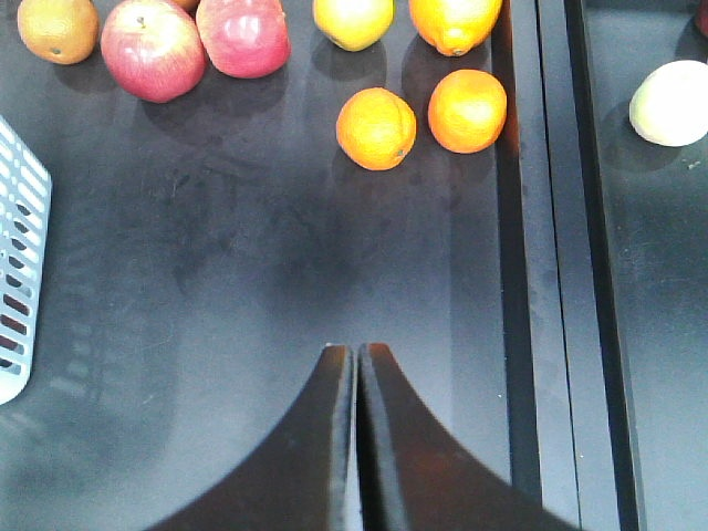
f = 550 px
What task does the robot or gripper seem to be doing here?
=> It seems to be picking up or sorting pieces of fruit.
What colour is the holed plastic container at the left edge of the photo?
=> White
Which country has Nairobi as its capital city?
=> Kenya
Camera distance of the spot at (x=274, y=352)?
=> 18.8 in.
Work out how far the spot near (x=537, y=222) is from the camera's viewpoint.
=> 17.9 in.
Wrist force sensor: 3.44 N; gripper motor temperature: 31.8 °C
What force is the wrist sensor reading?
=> 3.44 N
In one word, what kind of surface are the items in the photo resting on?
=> Tabletop
